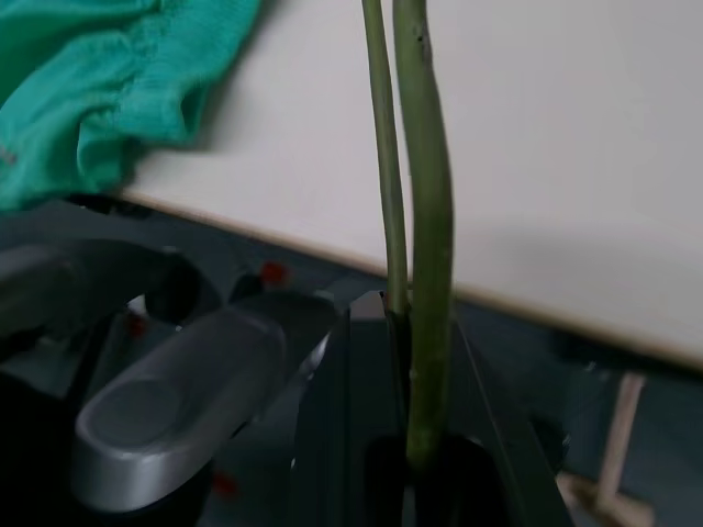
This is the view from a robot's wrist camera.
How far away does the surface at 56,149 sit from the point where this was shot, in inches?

About 7.5 in

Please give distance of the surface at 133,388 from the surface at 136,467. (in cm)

About 5.1 cm

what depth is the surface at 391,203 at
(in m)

About 0.086 m

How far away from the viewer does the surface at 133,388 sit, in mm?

About 292 mm

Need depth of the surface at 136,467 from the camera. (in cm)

About 26.7 cm

